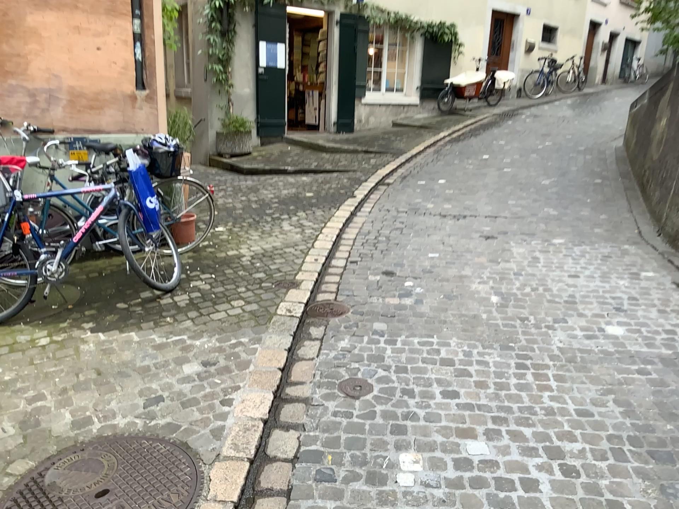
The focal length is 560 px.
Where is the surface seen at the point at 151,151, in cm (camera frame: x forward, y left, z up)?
(422, 137, 78)

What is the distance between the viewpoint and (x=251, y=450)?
2.33m

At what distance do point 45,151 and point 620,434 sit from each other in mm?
4084

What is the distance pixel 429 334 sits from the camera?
11.3 feet

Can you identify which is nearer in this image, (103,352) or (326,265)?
(103,352)

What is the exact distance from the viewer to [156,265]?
14.8 ft

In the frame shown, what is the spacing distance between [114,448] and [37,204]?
79.1 inches

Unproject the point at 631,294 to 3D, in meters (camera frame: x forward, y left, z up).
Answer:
(4.02, -2.12, -0.28)

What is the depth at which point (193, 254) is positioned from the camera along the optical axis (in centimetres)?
478

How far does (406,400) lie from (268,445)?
72cm

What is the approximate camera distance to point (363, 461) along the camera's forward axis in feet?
7.59

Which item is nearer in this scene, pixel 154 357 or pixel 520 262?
pixel 154 357

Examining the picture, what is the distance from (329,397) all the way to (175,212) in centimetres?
252

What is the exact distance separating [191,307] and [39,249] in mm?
1033

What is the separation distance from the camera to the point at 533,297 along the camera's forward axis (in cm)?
399

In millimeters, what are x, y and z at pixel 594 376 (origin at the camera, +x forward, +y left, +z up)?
(2941, -1357, -635)

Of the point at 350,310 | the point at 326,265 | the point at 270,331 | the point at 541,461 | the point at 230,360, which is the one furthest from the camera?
the point at 326,265

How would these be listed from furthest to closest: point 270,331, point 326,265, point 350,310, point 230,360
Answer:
1. point 326,265
2. point 350,310
3. point 270,331
4. point 230,360

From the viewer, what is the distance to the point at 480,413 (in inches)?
104

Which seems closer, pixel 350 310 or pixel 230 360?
pixel 230 360

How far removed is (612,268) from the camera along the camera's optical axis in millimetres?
4539

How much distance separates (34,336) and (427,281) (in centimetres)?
268

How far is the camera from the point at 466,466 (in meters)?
2.28
